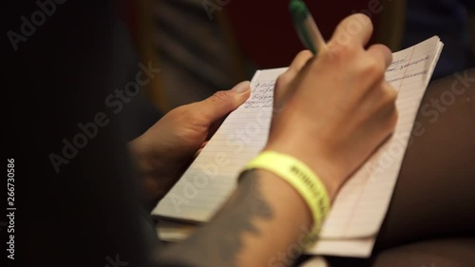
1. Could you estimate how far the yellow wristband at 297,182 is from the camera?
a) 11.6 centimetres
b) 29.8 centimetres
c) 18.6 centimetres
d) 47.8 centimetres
d) 47.8 centimetres
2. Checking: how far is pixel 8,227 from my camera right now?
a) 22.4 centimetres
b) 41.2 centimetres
b) 41.2 centimetres
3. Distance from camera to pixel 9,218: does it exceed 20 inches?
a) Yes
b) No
b) No
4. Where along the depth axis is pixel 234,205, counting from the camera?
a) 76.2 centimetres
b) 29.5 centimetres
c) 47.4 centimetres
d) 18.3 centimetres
c) 47.4 centimetres
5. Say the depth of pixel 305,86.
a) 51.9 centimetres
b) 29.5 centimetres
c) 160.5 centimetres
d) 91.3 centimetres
a) 51.9 centimetres
